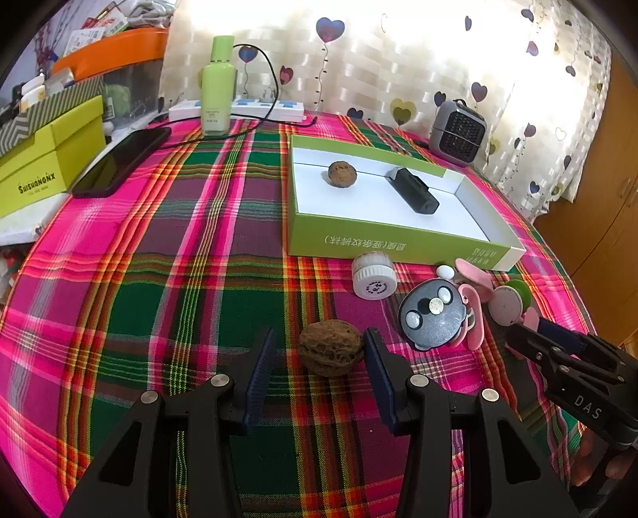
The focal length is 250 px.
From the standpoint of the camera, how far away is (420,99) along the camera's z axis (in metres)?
0.47

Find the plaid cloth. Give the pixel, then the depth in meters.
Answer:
[160,279], 0.133 meters

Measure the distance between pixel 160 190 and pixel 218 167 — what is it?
0.226ft

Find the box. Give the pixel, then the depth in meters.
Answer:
[399, 239], 0.161 meters

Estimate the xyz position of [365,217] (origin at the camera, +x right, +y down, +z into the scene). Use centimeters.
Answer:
(4.2, -4.7, 21.2)

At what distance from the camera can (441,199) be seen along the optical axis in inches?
10.96

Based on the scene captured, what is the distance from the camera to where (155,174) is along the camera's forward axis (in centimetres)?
20.4

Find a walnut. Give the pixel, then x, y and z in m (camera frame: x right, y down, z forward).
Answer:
(331, 348), at (0.006, 0.034, 0.105)

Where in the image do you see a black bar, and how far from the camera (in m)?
(414, 191), 0.237 m

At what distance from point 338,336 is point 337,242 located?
0.07m

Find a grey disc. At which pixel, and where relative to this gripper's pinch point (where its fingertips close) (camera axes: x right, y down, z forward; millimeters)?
(432, 314), offset (69, -8, 6)

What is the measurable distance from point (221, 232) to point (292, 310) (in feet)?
0.27

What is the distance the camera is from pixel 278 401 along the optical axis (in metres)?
0.10

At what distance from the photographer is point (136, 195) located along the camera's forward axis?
0.18 meters

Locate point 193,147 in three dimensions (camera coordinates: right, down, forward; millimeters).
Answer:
(-160, -159, 257)

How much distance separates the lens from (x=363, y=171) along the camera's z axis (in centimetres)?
26.9

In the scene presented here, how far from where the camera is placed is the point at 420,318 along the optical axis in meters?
0.14

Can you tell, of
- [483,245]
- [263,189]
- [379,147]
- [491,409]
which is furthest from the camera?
[379,147]

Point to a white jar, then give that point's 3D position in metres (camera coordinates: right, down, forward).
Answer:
(372, 279), at (0.031, 0.005, 0.139)

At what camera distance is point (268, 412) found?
0.10m

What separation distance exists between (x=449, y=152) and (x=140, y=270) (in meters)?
0.54

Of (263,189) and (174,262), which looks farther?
(263,189)

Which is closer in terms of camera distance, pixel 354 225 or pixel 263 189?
pixel 354 225
